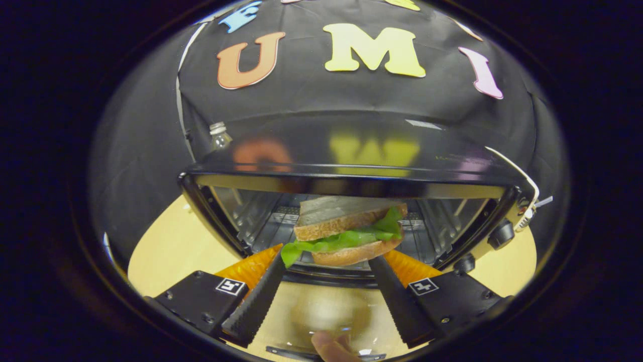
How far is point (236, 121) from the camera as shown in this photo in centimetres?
53.2

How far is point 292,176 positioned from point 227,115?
658mm

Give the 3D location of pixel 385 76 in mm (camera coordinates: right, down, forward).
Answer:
(196, -388, 378)

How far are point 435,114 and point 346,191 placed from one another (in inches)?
22.00

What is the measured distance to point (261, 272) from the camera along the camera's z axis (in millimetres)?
93

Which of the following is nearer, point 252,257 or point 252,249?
point 252,257

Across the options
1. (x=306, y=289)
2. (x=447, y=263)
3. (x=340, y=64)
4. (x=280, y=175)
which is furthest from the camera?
(x=340, y=64)

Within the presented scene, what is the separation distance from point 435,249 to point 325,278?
0.483 ft

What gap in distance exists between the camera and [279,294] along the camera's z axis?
0.534ft

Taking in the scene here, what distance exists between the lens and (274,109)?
50.1cm

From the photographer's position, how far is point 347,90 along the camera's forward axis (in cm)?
43.4

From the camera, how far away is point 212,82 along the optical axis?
43.0cm

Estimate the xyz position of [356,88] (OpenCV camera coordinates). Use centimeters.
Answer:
(10.4, -34.5, 42.5)

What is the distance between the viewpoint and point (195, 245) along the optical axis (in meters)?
0.24

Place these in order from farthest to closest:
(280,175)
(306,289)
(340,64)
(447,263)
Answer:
(340,64) → (306,289) → (447,263) → (280,175)

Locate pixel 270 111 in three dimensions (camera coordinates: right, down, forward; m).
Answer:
(-0.193, -0.295, 0.506)

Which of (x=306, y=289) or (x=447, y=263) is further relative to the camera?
(x=306, y=289)

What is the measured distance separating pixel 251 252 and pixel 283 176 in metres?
0.15

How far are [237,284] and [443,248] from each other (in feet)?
0.67

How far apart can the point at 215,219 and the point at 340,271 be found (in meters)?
0.15

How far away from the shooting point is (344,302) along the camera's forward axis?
0.502ft

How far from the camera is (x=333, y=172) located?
8.6 centimetres

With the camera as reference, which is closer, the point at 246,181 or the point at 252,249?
the point at 246,181
